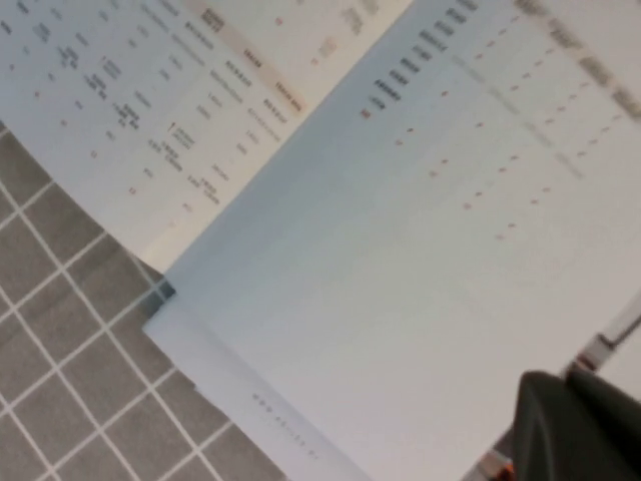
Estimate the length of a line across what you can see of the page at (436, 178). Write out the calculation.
Actual span ≈ 18.8 cm
Edges: (338, 88), (599, 329)
Apparent span = √((599 − 338)² + (329 − 88)²) = 355 px
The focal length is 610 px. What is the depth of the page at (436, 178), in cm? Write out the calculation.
Depth = focal length × actual span / apparent span = 610 × 18.8 / 355 = 32.3 cm
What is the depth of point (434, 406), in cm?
32.7
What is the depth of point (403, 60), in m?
0.33
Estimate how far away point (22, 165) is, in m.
0.38
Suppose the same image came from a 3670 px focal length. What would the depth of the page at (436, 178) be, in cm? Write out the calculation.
Depth = focal length × actual span / apparent span = 3670 × 18.8 / 355 = 194.4 cm
